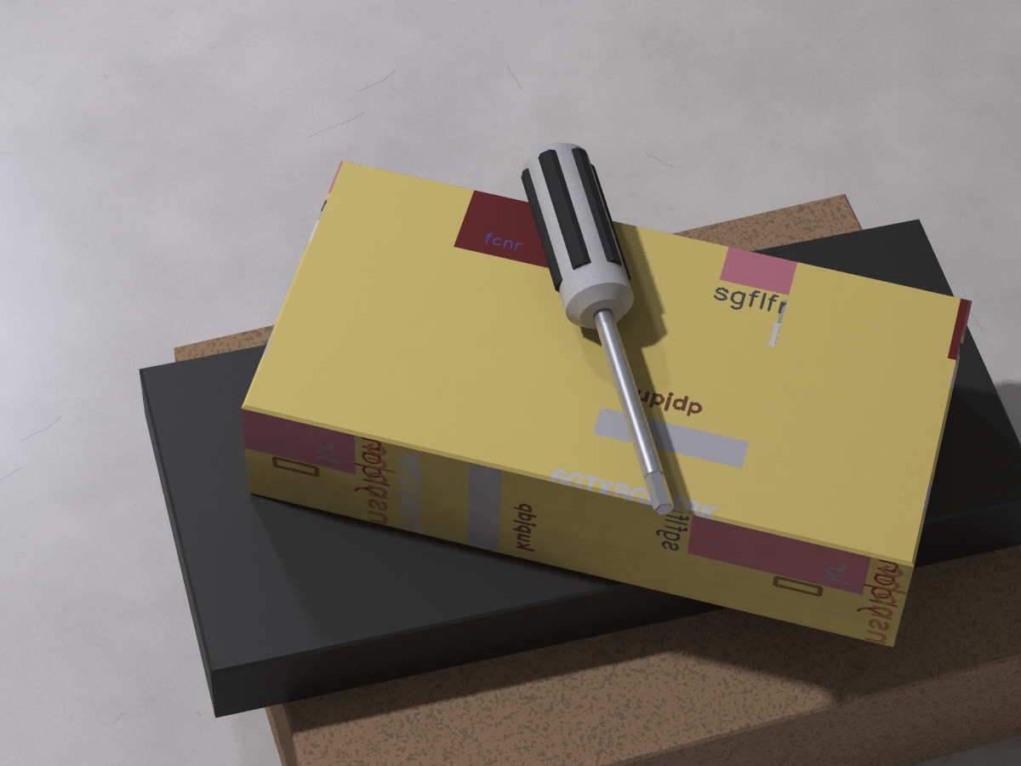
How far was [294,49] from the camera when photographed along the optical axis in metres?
0.936

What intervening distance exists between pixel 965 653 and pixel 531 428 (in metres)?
0.134

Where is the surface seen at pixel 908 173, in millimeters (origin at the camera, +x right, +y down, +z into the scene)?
(127, -67, 911)

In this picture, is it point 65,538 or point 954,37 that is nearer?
point 65,538

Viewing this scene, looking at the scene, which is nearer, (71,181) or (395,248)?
(395,248)

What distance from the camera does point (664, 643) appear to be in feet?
2.459

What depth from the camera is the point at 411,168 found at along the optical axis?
907mm

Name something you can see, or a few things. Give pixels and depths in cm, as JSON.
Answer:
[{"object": "box", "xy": [528, 427], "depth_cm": 71.3}]

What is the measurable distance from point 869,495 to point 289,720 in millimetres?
160

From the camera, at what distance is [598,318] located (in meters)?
0.720

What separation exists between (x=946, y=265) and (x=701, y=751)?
0.719 feet

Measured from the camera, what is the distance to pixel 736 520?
2.291ft

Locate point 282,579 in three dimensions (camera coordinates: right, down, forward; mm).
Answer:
(-59, 50, 731)

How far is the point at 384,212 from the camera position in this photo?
754 mm

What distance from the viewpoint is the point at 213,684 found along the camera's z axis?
0.718 meters

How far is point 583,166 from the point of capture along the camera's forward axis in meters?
0.741

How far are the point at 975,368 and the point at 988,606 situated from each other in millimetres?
66

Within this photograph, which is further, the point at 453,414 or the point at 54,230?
the point at 54,230
